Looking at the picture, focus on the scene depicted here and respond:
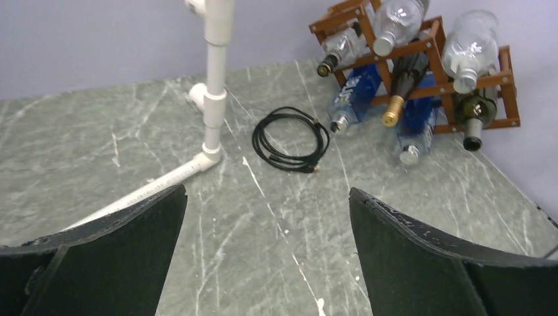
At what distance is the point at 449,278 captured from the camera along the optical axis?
0.062 meters

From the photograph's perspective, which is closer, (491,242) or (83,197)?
(83,197)

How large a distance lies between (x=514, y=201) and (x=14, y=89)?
3.616 feet

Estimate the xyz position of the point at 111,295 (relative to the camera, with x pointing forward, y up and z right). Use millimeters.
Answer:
(84, -41, -50)

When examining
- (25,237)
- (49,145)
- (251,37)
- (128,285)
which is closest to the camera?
(128,285)

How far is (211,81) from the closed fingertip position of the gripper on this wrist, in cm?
29.4

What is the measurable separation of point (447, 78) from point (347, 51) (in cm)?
21.0

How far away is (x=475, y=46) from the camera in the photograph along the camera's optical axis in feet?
1.705

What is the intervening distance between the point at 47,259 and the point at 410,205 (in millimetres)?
629

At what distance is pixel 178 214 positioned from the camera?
0.141 metres

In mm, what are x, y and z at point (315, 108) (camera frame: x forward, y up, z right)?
(712, 129, 93)

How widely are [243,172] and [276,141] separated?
11.0 cm

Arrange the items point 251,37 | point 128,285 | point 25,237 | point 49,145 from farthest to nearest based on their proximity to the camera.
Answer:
1. point 251,37
2. point 49,145
3. point 25,237
4. point 128,285

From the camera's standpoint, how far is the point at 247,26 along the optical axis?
0.672 m

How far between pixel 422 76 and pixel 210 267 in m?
0.569

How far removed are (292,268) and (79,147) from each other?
444 mm

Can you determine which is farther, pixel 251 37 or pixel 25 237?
pixel 251 37

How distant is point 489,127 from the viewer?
593 millimetres

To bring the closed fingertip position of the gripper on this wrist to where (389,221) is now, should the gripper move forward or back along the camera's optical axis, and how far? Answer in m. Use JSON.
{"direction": "back", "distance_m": 0.053}

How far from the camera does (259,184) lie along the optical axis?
55.3 cm

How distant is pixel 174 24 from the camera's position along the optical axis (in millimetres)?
595

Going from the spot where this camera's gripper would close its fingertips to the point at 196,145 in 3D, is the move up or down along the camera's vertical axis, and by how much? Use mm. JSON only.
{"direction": "up", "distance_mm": 46}

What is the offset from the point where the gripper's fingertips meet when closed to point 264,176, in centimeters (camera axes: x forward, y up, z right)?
(41.5, -1.6, -2.2)

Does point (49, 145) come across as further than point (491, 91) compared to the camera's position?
No

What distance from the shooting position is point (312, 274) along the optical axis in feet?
1.539

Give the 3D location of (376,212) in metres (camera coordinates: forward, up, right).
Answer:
(0.108, -0.020, 0.037)

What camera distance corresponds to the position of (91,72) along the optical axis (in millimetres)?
590
